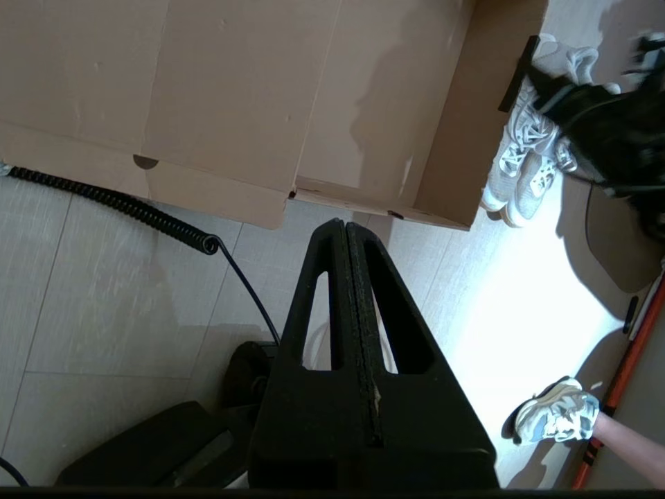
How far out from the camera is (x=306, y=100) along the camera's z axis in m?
0.463

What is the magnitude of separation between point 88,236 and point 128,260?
2.15 inches

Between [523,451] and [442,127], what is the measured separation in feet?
3.450

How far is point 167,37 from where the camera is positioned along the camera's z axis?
43.8 cm

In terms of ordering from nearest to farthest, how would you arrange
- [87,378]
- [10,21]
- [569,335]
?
[10,21] < [87,378] < [569,335]

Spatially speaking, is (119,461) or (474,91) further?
(474,91)

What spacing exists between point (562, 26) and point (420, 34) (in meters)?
0.340

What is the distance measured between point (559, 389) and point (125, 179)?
4.103ft

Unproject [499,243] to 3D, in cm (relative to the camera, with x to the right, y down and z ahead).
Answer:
(33.7, -1.2, 93.9)

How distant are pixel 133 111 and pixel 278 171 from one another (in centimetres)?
16.0

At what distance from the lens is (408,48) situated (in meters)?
0.670

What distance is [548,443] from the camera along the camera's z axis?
1397mm

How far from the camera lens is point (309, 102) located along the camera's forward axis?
0.463 metres

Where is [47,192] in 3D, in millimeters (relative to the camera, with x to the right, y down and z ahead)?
(-316, -64, 480)

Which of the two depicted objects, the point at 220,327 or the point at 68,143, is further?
the point at 220,327

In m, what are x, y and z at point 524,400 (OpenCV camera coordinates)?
(0.510, 0.403, 1.221)

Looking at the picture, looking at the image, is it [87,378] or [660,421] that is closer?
[87,378]

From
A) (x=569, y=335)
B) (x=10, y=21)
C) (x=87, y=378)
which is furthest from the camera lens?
(x=569, y=335)

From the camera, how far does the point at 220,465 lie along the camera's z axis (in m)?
0.409

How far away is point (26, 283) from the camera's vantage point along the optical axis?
0.494 metres

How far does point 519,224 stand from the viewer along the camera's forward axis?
0.861m

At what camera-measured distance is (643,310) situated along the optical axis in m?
1.462

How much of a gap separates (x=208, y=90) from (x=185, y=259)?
228 mm
